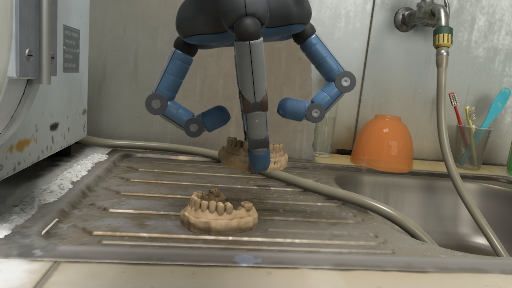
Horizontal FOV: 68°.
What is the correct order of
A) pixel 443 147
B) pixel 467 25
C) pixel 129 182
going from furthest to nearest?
pixel 467 25, pixel 443 147, pixel 129 182

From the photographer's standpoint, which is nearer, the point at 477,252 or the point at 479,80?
the point at 477,252

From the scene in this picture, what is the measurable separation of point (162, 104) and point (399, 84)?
653mm

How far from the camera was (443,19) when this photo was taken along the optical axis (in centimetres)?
68.6

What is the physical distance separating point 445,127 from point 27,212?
0.66 metres

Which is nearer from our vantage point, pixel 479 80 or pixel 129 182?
pixel 129 182

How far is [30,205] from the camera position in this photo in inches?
14.83

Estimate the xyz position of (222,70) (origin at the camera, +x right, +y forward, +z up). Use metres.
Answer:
(-0.065, 0.731, 0.142)

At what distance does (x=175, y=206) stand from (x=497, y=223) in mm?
622

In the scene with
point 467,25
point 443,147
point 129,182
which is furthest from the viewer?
point 467,25

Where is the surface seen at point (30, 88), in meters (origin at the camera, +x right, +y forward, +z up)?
(-0.190, 0.319, 0.047)

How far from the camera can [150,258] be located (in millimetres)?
300

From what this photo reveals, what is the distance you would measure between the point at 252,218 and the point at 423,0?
1.996ft

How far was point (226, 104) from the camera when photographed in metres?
0.73

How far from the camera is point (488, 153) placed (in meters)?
0.91

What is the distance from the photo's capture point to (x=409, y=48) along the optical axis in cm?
84.2

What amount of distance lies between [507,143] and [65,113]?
0.96 m

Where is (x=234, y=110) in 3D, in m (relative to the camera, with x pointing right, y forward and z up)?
(-0.042, 0.734, 0.065)

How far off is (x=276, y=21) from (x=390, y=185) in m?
0.49

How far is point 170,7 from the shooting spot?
71.7 cm

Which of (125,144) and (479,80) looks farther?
(479,80)

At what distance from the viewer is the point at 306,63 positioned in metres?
0.76

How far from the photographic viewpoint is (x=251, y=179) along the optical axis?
0.59 m
